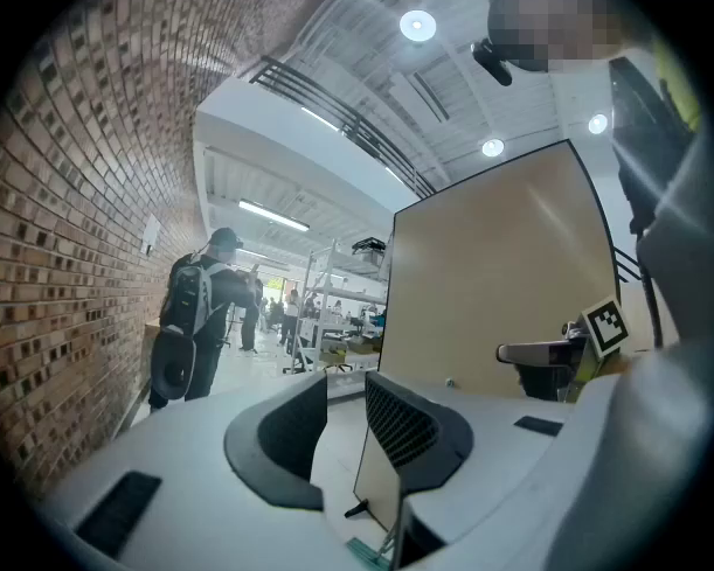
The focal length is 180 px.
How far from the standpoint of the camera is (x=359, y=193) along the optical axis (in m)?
1.968

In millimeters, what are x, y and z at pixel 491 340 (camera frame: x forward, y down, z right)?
(491, 182, 443)

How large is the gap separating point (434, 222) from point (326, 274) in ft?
4.867

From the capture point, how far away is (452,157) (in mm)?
2729

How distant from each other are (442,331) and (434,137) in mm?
3452

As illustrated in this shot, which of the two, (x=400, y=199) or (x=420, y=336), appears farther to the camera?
(x=400, y=199)

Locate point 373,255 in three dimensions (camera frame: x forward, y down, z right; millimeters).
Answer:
(2551, -446, 241)

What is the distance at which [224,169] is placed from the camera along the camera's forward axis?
6.578 feet

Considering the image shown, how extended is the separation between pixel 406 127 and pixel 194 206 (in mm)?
3599

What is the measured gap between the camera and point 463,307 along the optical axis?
0.601 m

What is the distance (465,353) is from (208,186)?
12.963 ft

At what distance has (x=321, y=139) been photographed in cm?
155.0

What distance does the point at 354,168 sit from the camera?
1.840 m

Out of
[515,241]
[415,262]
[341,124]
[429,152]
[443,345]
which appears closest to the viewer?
[515,241]

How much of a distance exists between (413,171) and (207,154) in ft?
11.310

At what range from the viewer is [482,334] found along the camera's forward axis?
52.2 centimetres

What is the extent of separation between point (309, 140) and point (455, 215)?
1681 mm

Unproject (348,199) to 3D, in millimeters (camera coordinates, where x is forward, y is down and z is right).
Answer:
(2090, -1095, -100)

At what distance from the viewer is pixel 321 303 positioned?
6.519 ft

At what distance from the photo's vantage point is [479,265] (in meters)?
0.574

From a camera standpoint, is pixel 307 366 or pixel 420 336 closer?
pixel 420 336

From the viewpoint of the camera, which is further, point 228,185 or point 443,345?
point 228,185

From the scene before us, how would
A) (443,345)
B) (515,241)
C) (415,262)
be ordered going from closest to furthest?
1. (515,241)
2. (443,345)
3. (415,262)
